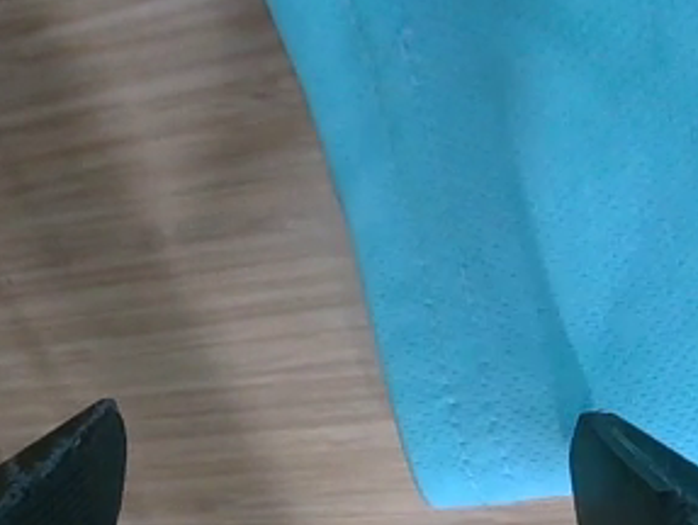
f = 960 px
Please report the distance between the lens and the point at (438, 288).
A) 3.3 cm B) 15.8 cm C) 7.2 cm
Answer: B
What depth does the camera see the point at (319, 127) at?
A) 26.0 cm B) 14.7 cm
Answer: B
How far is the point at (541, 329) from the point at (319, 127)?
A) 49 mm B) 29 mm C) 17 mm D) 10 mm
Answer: A
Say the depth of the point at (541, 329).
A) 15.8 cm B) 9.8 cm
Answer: A
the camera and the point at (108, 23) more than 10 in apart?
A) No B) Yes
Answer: A
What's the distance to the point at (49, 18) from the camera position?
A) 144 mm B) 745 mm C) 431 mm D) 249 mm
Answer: A
